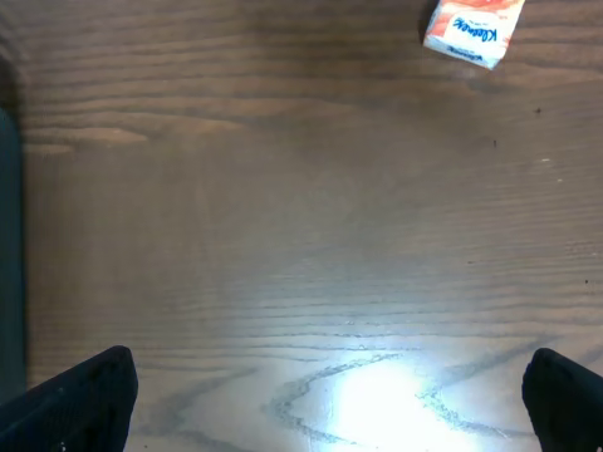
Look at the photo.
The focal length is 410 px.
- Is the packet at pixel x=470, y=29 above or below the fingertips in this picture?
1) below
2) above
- 2)
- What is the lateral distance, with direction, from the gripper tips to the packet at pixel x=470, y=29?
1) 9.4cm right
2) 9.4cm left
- 1)
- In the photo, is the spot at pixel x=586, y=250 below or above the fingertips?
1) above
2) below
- 1)
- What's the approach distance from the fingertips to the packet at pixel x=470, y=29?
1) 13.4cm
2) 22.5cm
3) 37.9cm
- 2)
